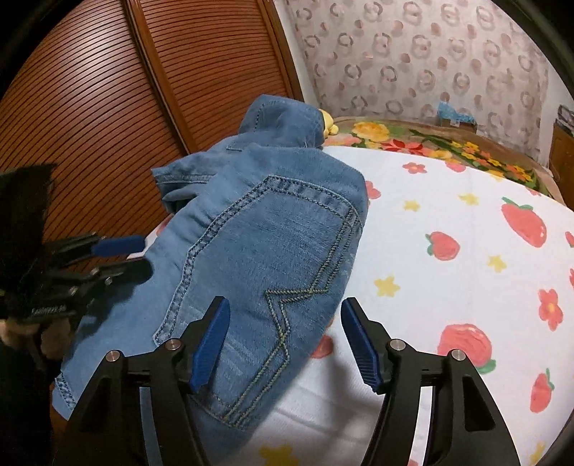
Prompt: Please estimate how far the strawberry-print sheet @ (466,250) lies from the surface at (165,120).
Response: 712 mm

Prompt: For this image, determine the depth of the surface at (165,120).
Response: 509 mm

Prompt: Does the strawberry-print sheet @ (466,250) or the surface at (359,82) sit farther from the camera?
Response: The surface at (359,82)

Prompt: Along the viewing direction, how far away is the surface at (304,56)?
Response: 1528 mm

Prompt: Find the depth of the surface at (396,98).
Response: 1409 mm

